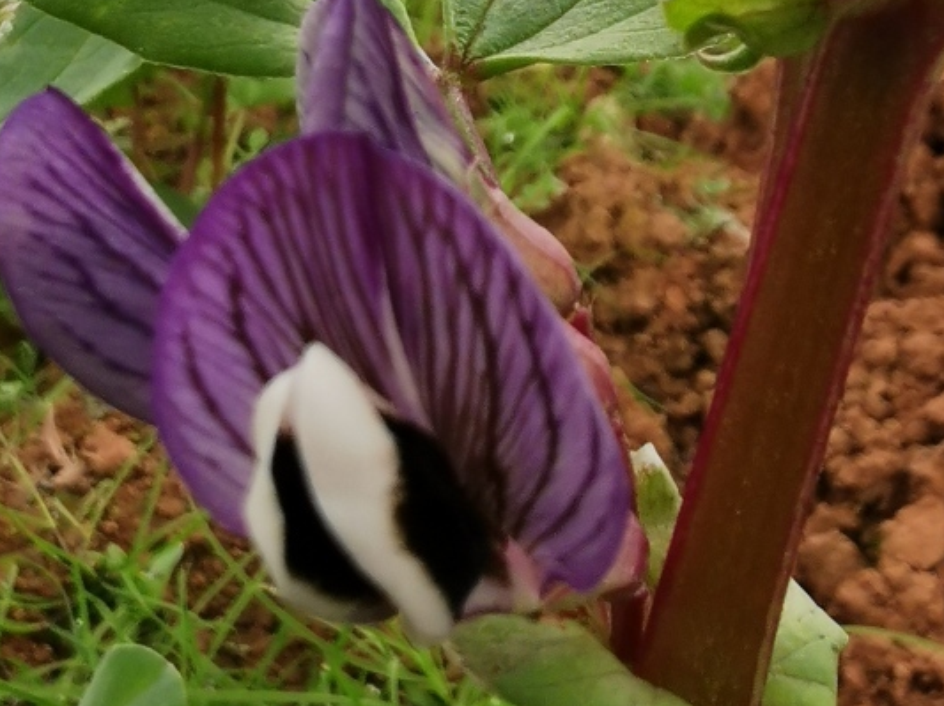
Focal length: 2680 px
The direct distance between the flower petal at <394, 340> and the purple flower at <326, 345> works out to 0.003 metres.
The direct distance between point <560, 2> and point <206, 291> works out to 0.046 metres.
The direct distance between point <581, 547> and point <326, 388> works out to 0.016 metres.
